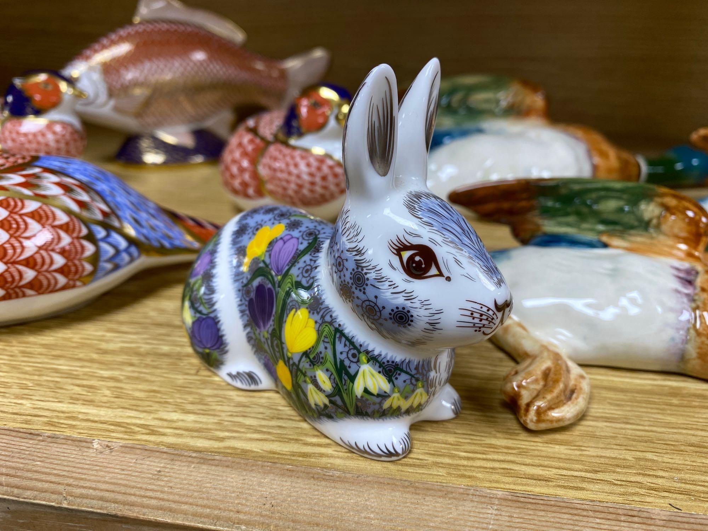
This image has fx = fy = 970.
[request] what depth is the surface at (583, 344) at
Answer in a sentence.
[reply] I'd say 0.227 meters.
[request] what depth is the porcelain rabbit figurine seen at (352, 285) at
Answer in a sentence.
[reply] I'd say 0.185 meters.
[request] what depth is the surface at (10, 358) at
Answer in a sentence.
[reply] I'd say 0.233 meters.
[request] what depth is the surface at (61, 186) at
Answer in a sentence.
[reply] I'd say 0.244 meters.
[request] what depth is the surface at (277, 429) at
Answer in a sentence.
[reply] I'd say 0.209 meters.
[request] how far is the surface at (10, 358) from the porcelain rabbit figurine seen at (352, 285) in real life
Tell me briefly.
[reply] 0.097 meters or so.
